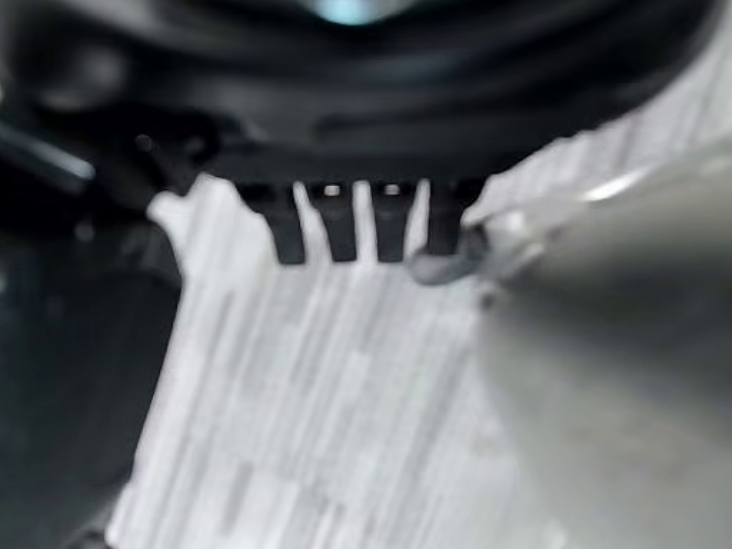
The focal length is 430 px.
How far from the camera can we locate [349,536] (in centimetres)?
63.9

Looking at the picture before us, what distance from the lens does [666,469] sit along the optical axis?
14.0 centimetres

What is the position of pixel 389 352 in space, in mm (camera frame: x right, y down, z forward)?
(33, 108, 593)

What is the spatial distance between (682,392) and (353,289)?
46.6 centimetres

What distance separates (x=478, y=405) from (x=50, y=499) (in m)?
0.565

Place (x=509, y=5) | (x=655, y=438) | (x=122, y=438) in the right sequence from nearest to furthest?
(x=509, y=5)
(x=122, y=438)
(x=655, y=438)

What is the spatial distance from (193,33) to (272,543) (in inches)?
30.28

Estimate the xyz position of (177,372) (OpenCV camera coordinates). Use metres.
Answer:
(-0.287, 0.150, 0.665)

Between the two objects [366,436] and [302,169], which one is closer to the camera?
[302,169]

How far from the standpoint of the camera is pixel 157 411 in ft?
2.235

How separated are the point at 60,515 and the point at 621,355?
17.5 cm

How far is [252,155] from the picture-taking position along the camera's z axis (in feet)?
0.222

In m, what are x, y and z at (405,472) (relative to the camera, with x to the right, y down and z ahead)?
(0.056, 0.283, 0.612)

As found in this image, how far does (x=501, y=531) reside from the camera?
0.595 m

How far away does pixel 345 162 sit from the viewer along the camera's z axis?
72 millimetres

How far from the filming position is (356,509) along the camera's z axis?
63.2 cm

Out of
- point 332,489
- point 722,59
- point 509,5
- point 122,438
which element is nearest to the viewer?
point 509,5

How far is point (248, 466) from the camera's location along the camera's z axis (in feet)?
2.166

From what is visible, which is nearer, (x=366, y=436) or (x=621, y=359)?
(x=621, y=359)

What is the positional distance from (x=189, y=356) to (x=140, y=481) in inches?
9.36

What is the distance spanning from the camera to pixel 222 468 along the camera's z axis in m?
0.670

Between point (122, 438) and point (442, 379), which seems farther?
point (442, 379)
